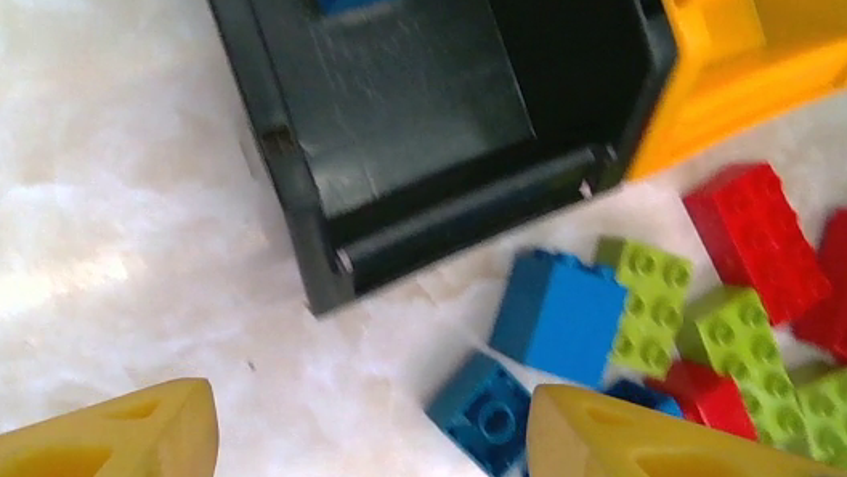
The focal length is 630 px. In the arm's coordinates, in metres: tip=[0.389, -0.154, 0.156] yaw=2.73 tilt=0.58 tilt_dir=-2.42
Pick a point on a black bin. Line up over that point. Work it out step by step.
Black bin: pixel (283, 163)
Spot straight below the gripper: (269, 302)
Offset right in the image ≈ -0.006 m, after correcting for the viewing angle (in raw pixels, the point is right of the landing spot)
Offset up in the image ≈ 0.042 m
Image right, in the arm's axes = (cos(yaw), sin(yaw)) = (cos(2.73), sin(2.73)) = (-0.916, 0.400)
Image up, in the arm's axes = (-sin(yaw), cos(yaw)) = (-0.400, -0.916)
Move = offset right × image right + offset up × image up = -0.006 × (-0.916, 0.400) + 0.042 × (-0.400, -0.916) = (-0.011, -0.041) m
Target = tip + move = (0.389, -0.154) + (-0.011, -0.041) = (0.378, -0.195) m
Length of the move = √((-0.011)² + (-0.041)²) = 0.042 m
Lined up before moving (within 0.02 m)? 0.042 ≥ 0.02, so no
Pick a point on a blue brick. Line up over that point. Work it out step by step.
Blue brick: pixel (483, 411)
Spot straight below the gripper: (269, 302)
Offset right in the image ≈ 0.074 m
Offset up in the image ≈ -0.039 m
Image right, in the arm's axes = (cos(yaw), sin(yaw)) = (cos(2.73), sin(2.73)) = (-0.916, 0.400)
Image up, in the arm's axes = (-sin(yaw), cos(yaw)) = (-0.400, -0.916)
Move = offset right × image right + offset up × image up = 0.074 × (-0.916, 0.400) + (-0.039) × (-0.400, -0.916) = (-0.052, 0.065) m
Target = tip + move = (0.389, -0.154) + (-0.052, 0.065) = (0.337, -0.089) m
Length of the move = √((-0.052)² + 0.065²) = 0.083 m
Lined up before moving (within 0.02 m)? 0.083 ≥ 0.02, so no
